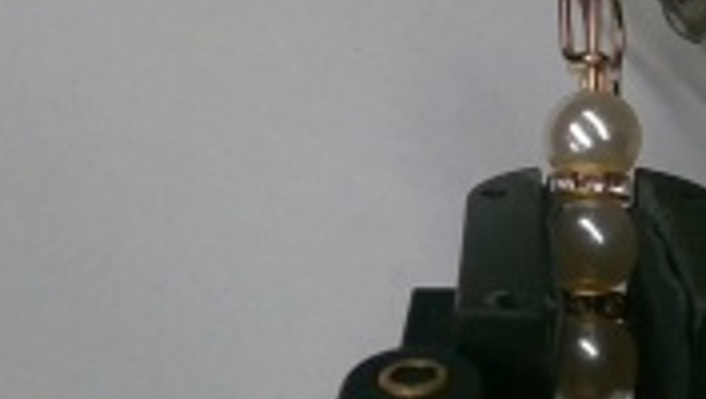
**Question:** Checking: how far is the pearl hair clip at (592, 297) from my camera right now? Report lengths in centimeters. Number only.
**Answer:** 8.6

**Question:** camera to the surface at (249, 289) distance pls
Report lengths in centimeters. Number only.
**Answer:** 16.0

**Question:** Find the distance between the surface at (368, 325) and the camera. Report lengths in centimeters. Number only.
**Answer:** 15.2

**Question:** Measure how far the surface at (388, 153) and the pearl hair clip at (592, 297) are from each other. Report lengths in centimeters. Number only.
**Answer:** 7.6

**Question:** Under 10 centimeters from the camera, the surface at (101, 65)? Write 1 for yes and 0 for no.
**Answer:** 0

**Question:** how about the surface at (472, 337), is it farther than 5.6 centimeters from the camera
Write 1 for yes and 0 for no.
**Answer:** 1

